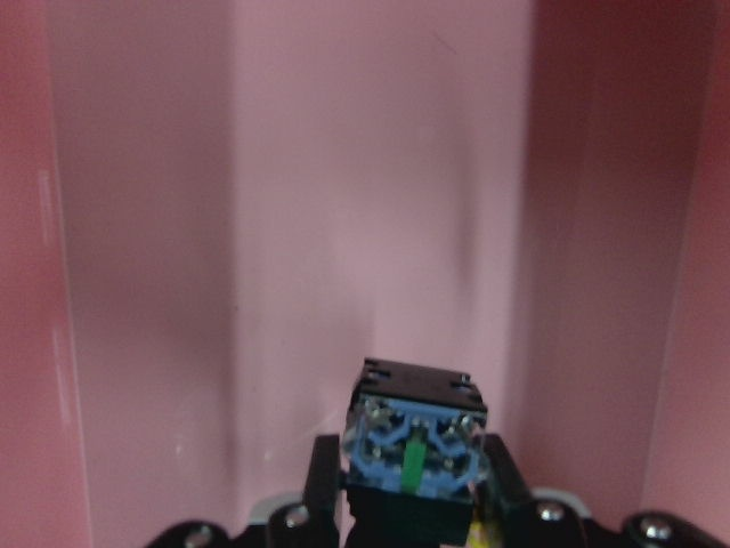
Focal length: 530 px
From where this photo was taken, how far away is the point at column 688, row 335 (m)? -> 0.188 meters
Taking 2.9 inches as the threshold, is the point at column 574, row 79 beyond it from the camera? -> yes
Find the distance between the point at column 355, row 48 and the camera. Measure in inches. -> 6.7 inches
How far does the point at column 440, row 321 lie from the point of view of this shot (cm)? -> 18.9 centimeters
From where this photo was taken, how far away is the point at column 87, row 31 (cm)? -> 16.6 centimeters
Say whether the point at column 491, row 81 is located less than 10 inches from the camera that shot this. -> yes
